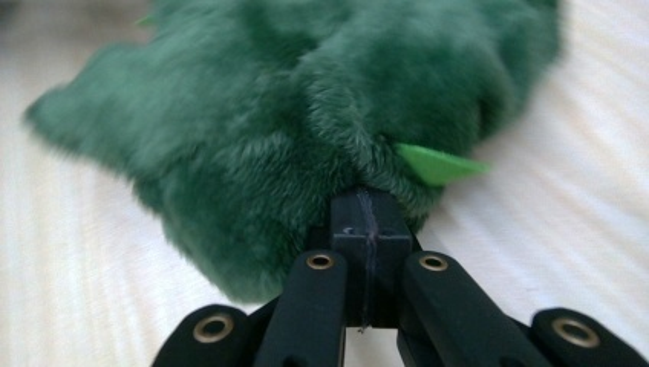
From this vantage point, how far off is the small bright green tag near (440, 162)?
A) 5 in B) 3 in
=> B
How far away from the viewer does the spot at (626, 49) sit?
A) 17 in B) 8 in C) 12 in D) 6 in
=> D
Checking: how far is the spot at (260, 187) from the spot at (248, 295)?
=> 1 in
